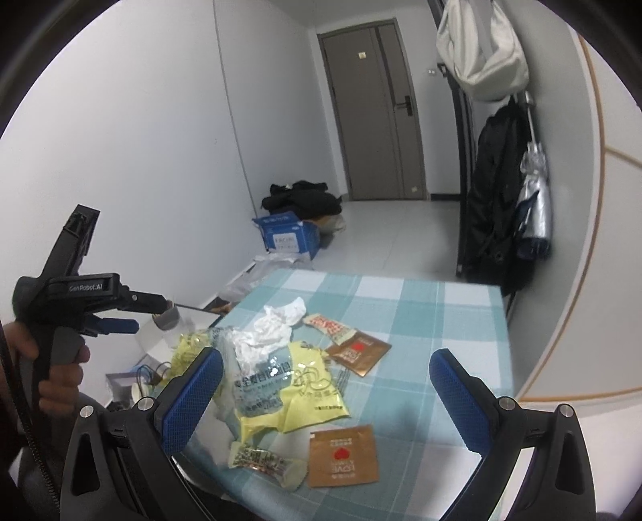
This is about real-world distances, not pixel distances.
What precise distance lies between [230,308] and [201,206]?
19.73 inches

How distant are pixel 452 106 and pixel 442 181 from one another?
2.509 ft

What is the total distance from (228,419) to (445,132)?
246.3 cm

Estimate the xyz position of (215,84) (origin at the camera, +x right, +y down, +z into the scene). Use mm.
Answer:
(-598, -1045, 926)

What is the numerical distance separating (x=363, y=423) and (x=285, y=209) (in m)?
1.240

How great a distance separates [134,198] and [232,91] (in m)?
0.860

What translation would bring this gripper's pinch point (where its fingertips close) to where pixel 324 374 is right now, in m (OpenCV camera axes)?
(-0.004, 0.057, 0.101)

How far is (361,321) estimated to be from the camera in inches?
13.54

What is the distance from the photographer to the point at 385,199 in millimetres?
2420

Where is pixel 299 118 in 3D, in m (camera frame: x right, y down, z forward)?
(-0.224, -1.303, 1.696)

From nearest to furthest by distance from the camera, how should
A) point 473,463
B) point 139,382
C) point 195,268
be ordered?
point 473,463 < point 139,382 < point 195,268

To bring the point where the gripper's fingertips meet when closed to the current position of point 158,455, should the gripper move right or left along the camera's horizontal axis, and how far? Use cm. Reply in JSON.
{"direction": "left", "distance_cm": 4.6}

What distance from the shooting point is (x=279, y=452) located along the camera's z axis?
7.75 inches

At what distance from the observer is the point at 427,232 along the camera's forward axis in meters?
1.566

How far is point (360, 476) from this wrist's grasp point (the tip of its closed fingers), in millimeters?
143

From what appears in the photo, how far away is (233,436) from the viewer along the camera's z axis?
0.709 feet

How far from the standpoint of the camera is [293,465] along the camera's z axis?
178 mm

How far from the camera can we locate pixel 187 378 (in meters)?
0.078

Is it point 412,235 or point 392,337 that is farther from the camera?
point 412,235

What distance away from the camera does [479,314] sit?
0.973 feet

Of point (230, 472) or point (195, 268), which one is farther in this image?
point (195, 268)

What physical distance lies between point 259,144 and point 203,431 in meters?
1.534

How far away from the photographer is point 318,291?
424 mm

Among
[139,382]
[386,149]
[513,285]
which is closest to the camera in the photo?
[513,285]

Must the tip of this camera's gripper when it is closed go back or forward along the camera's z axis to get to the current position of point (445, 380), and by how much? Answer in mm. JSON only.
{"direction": "back", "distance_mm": 42}

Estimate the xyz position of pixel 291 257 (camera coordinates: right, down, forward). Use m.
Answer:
(-0.190, -0.113, 1.312)

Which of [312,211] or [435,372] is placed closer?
[435,372]
